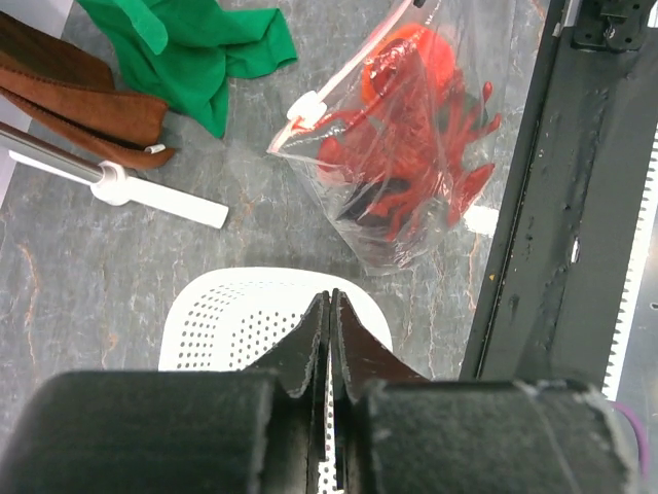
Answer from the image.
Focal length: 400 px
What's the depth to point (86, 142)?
428 mm

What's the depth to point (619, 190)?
424 mm

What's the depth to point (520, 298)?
433 mm

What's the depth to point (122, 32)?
543 mm

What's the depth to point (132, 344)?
530 mm

